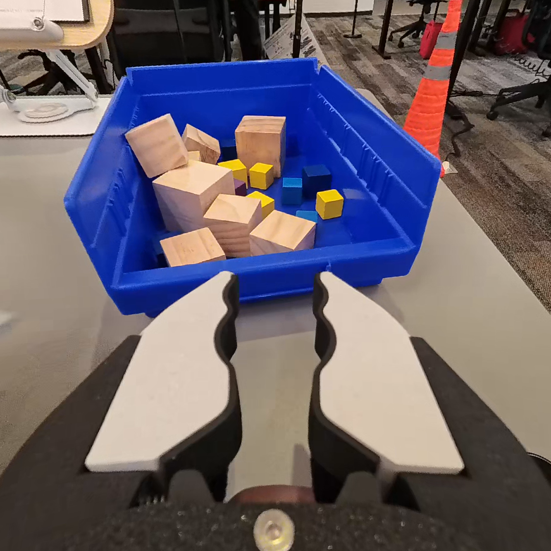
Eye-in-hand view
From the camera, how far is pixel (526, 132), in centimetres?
Estimated at 226 centimetres.
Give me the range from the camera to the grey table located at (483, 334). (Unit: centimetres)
It's 23 centimetres away.
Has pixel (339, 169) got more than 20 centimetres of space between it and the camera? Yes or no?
yes
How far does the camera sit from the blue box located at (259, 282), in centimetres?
22 centimetres or so.
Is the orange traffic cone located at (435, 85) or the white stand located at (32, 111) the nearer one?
Pretty sure it's the white stand.
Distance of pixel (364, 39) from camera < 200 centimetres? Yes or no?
no
